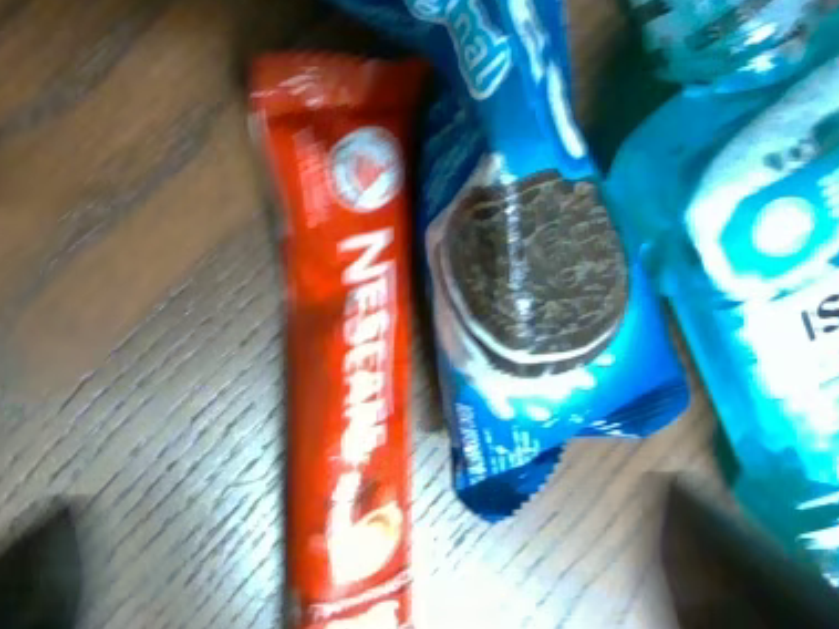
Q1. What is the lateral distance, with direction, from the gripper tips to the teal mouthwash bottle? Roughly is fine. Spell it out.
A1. Right: eight centimetres

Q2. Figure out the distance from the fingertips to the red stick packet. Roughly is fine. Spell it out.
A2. Eight centimetres

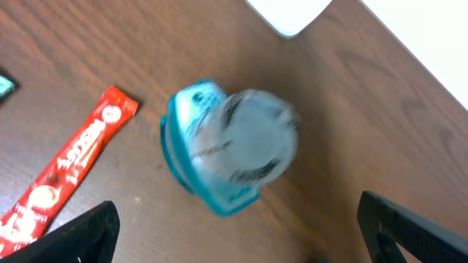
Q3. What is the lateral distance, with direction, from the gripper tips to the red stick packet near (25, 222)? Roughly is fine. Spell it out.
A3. Left: sixteen centimetres

